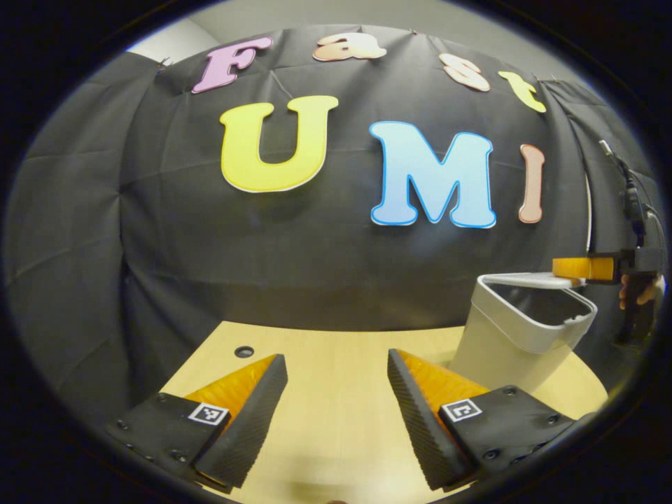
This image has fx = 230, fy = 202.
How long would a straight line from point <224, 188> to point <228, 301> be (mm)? 394 millimeters
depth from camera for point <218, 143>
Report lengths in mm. 532 millimeters
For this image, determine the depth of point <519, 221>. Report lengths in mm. 525 millimeters
